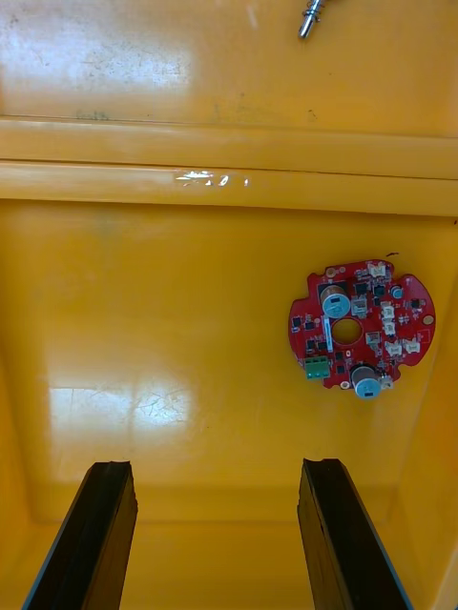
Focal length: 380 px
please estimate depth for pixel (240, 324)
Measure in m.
0.250m.
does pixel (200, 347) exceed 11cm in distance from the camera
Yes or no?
Yes.
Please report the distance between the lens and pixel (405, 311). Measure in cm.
23.2cm.
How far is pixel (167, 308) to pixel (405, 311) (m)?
0.150m.
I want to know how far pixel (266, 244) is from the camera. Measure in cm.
23.0cm.
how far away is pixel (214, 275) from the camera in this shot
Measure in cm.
23.7cm.
